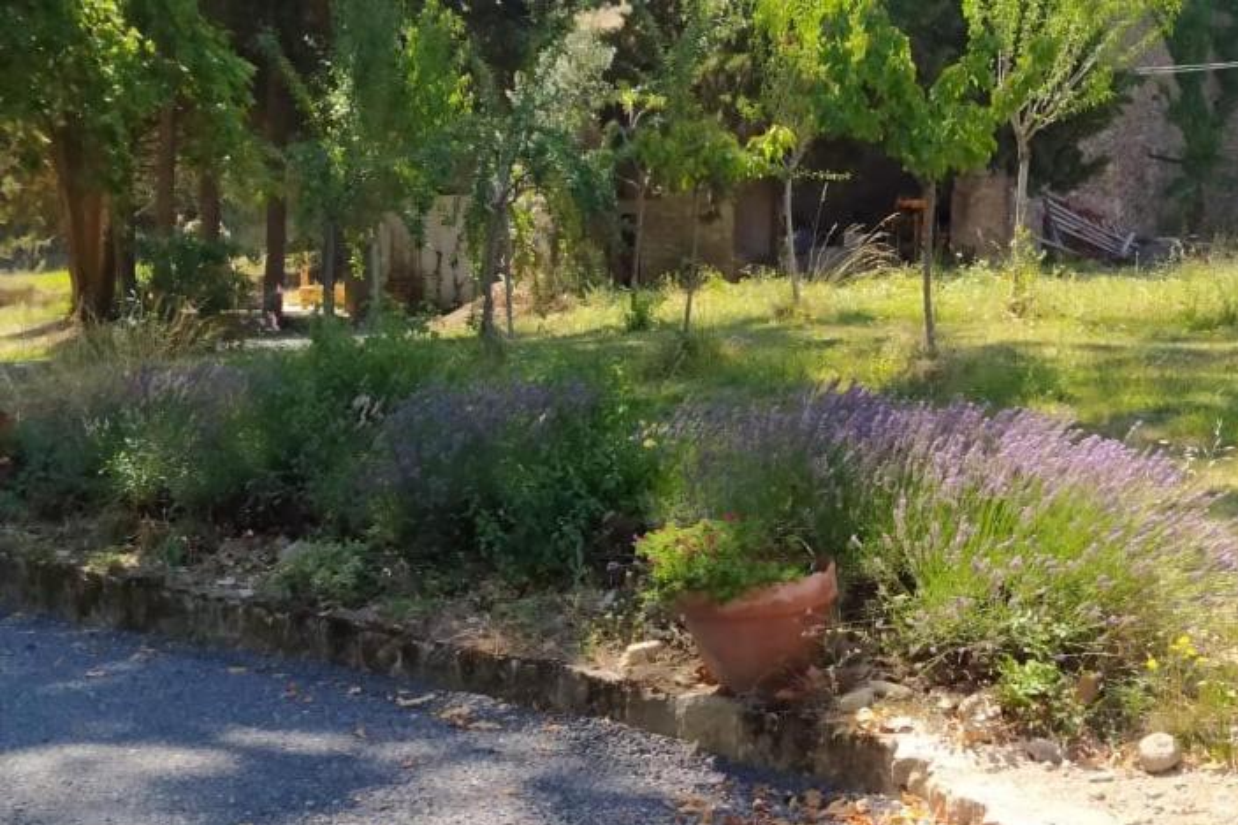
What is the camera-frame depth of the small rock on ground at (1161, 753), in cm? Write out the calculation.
Edge pixels: (1136, 753), (1181, 753)
Real size across the line of sight: about 12.4 cm
Apparent size = 1181 - 1136 = 45 px
Focal length: about 1570 px
Depth = focal length * real size / apparent size = 1570 * 12.4 / 45 = 432.6 cm
